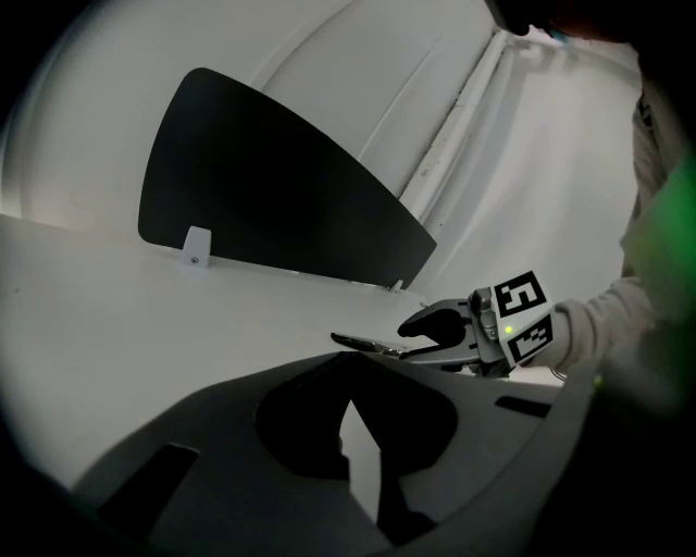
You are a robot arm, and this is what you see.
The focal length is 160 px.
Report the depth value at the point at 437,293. about 35.6 inches
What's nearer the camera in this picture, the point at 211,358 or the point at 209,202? the point at 211,358
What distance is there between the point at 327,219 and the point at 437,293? about 33.6 inches
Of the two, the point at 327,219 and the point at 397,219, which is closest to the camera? the point at 327,219
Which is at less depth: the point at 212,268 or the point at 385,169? the point at 212,268
